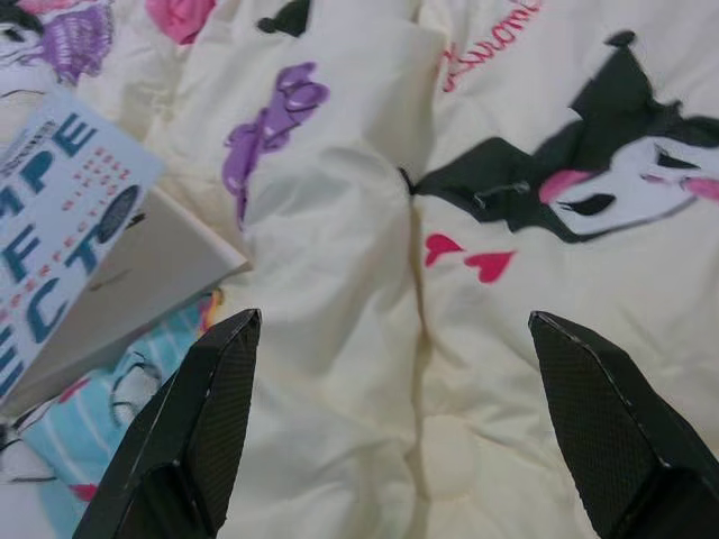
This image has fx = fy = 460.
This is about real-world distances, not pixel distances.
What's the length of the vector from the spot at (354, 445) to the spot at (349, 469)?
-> 1.1 cm.
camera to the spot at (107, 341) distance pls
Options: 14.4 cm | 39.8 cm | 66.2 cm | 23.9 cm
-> 23.9 cm
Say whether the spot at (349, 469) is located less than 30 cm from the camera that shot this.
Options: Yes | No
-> Yes
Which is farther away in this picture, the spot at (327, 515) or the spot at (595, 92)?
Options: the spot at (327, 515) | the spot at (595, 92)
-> the spot at (595, 92)
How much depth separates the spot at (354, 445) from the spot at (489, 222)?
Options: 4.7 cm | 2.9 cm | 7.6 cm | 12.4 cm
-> 7.6 cm
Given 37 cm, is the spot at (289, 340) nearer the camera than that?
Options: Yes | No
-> Yes
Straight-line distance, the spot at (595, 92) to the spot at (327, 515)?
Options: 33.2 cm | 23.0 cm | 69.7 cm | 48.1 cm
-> 33.2 cm
